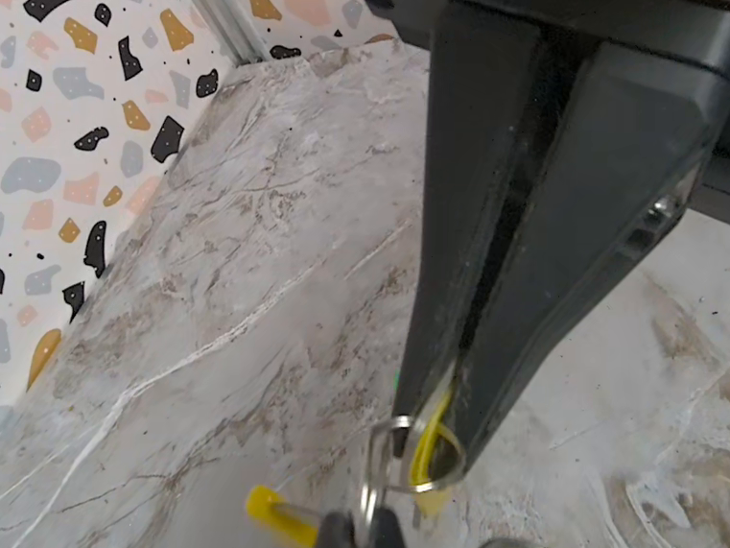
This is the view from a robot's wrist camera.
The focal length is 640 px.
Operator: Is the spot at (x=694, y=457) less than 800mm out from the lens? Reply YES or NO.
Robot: YES
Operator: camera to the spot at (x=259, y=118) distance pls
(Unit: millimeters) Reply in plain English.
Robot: The camera is separated from the spot at (x=259, y=118) by 694mm.
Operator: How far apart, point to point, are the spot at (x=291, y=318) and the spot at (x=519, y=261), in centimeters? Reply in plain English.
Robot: The spot at (x=519, y=261) lies at a distance from the spot at (x=291, y=318) of about 40.8cm.
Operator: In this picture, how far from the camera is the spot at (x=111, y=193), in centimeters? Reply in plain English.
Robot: The depth of the spot at (x=111, y=193) is 69.2cm.
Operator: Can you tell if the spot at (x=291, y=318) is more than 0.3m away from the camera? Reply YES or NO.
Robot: YES
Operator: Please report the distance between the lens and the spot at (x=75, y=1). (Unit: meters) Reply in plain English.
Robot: The spot at (x=75, y=1) is at a depth of 0.637m.
